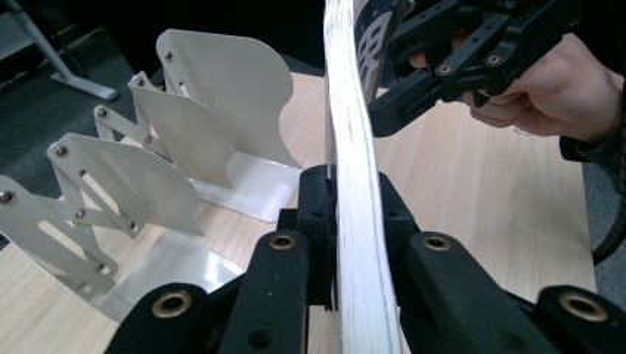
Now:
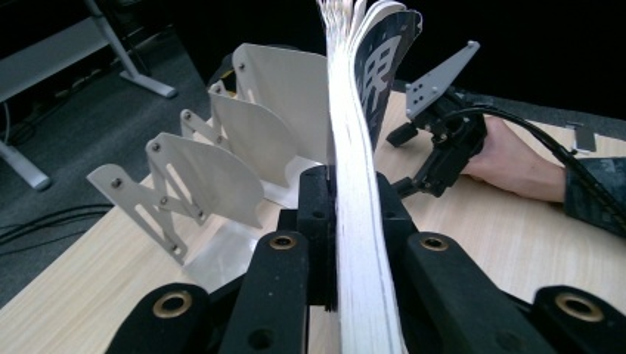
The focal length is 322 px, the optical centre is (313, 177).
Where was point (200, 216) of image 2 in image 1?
[131, 227]
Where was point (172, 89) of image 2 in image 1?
[112, 91]
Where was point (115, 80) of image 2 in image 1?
[46, 83]
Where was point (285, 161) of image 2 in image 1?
[226, 159]
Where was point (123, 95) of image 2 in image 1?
[56, 99]
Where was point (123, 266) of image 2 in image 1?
[40, 294]
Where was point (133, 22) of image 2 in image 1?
[63, 19]
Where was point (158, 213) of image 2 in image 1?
[74, 229]
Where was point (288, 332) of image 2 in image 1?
on the gripper
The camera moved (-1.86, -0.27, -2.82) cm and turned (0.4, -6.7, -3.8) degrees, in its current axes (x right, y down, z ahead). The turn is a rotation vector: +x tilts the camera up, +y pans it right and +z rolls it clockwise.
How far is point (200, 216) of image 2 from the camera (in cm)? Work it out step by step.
Match in image 1: (131, 227)
Lens distortion: small
Corrected for the turn = (131, 227) rotated by (-0.4, 6.7, 3.8) degrees = (175, 216)
Parallax in x = 175 − 200 = -25 px
Pixels from centre = 175 − 313 = -138 px
Depth = (focal length × move right − pixels from centre × move ahead) / parallax = (322 × (-1.86) − (-138) × (-2.82)) / (-25) = (-598.92 − 389.16) / (-25) = -988.08 / (-25) = 39.5 cm
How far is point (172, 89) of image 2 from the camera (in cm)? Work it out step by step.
Match in image 1: (112, 91)
Lens distortion: small
Corrected for the turn = (112, 91) rotated by (-0.4, 6.7, 3.8) degrees = (167, 87)
Parallax in x = 167 − 172 = -5 px, too small to triangulate
Depth by eye ≈ 187.4 cm
